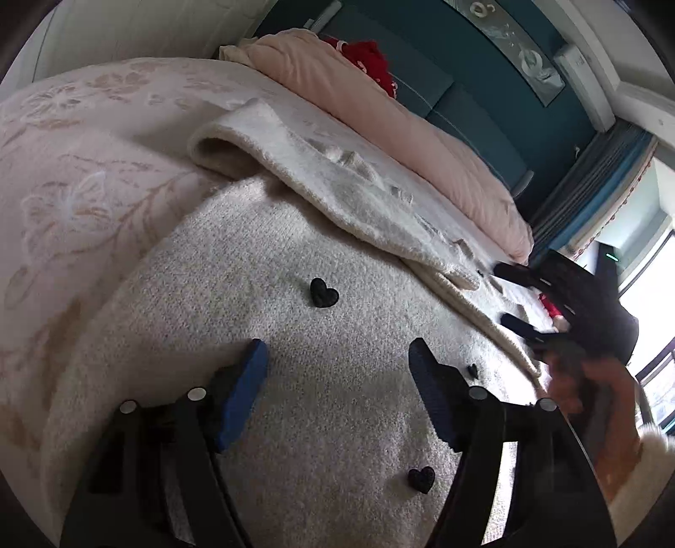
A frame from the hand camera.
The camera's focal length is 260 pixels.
What's the distance between the surface at (219, 96) and the surface at (510, 412) (centimetres)?

44.5

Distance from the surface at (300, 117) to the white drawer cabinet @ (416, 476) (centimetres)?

not found

distance camera the cream knit sweater @ (253, 261)
Report lengths in centimetres.

13.6

What's the camera depth reading for the surface at (476, 76) (centimetres)?

118.3

